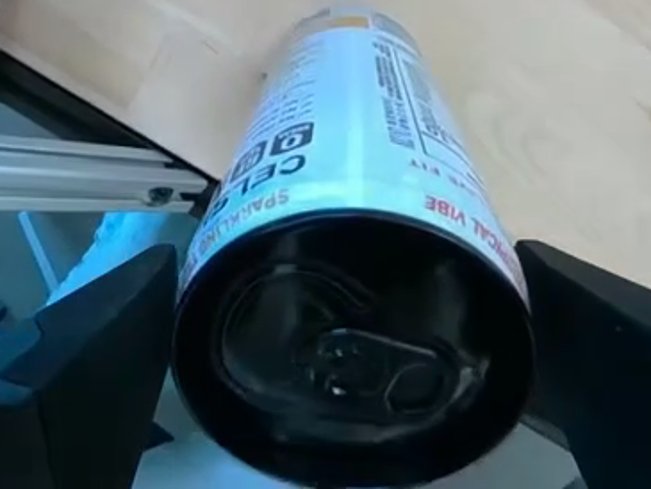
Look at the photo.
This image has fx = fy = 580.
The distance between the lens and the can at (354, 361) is 9 cm.
